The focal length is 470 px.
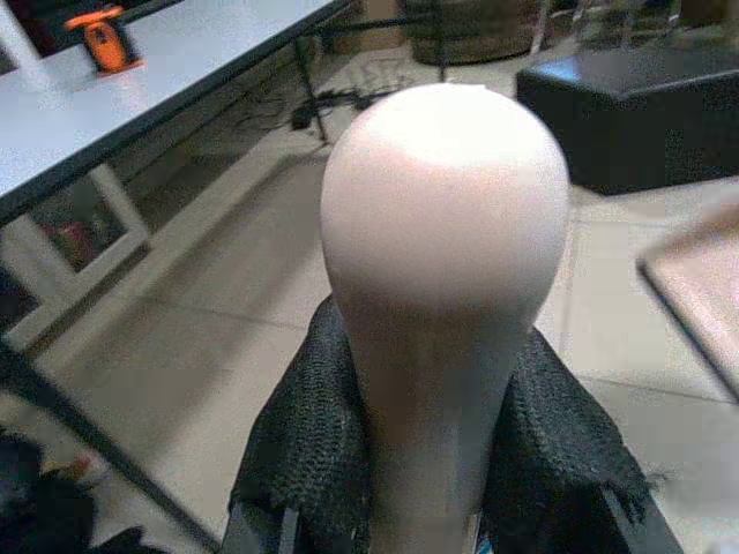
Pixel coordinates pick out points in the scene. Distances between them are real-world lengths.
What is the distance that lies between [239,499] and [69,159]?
0.54 m

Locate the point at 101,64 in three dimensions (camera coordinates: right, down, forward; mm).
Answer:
(-435, -339, 740)

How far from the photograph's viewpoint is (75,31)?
28.49 inches

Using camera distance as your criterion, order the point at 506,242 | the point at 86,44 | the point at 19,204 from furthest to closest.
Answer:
the point at 86,44 > the point at 19,204 > the point at 506,242

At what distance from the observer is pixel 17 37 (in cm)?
114.1

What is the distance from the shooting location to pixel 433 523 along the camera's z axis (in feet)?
0.24

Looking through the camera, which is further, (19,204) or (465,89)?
(19,204)

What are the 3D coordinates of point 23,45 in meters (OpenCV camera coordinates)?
(-0.865, -0.572, 1.153)

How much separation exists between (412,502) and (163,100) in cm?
60.5

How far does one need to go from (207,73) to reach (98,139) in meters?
0.19

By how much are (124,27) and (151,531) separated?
0.85 m

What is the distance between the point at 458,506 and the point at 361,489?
0.74 inches

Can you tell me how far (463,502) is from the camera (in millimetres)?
71

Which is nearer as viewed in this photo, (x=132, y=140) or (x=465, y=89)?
(x=465, y=89)

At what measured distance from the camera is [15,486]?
79.4 centimetres

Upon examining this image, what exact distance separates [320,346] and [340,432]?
0.01 meters

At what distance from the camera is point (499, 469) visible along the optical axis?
6.5cm

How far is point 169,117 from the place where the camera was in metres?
0.58

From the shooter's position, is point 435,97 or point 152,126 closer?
point 435,97

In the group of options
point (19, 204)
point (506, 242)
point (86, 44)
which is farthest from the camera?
point (86, 44)

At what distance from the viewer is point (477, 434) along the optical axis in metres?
0.06

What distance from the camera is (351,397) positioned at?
0.207ft

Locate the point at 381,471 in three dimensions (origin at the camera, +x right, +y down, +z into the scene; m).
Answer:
(0.001, 0.029, 0.069)
